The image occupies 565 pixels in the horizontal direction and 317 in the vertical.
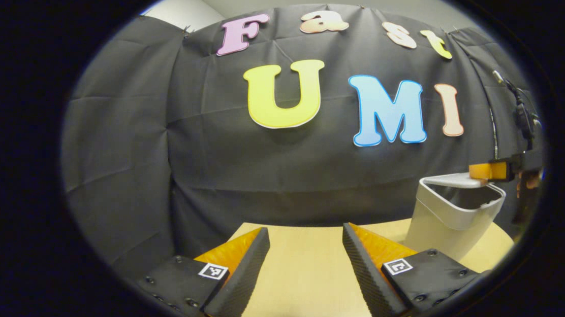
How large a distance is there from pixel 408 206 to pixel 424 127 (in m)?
0.46

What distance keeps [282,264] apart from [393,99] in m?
0.88

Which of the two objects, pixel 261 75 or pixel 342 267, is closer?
pixel 342 267

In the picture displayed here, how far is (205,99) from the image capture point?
2.245ft

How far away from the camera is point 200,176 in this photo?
745 millimetres

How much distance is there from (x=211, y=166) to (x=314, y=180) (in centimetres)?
48.4

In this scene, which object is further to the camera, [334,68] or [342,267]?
[334,68]

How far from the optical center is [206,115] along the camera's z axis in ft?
2.27

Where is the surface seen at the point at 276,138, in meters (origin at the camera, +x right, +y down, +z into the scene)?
(-0.027, -0.094, 0.658)

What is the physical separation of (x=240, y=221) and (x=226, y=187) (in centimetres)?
21.2

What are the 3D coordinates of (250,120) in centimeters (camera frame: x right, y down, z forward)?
(-13.9, -18.3, 66.6)

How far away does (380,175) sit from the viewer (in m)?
0.61

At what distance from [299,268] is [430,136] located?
0.85 metres

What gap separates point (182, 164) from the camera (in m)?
0.75

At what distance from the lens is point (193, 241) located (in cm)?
82.3

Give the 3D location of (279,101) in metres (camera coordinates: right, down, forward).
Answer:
(-0.018, -0.269, 0.637)

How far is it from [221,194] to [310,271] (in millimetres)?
559

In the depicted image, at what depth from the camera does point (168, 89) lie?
70.1cm

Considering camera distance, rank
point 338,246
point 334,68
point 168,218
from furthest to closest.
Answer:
point 168,218 > point 334,68 > point 338,246

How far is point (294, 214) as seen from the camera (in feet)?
2.27

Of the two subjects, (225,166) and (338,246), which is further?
(225,166)

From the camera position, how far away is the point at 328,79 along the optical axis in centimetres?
60.4

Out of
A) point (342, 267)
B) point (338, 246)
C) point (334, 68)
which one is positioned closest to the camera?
point (342, 267)
